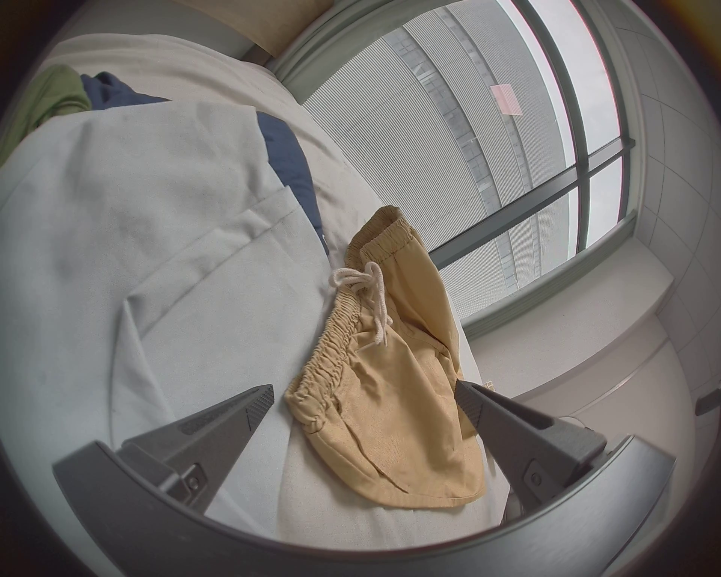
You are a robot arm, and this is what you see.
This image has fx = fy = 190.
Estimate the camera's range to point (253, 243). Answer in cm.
About 12.7 cm.
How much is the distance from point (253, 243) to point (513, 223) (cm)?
About 162.9 cm.
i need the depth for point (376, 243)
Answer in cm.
About 22.0 cm.
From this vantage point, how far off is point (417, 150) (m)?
About 0.898 m.
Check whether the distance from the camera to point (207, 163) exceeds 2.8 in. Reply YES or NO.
YES.
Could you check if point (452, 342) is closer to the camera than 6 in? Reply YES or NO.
NO.
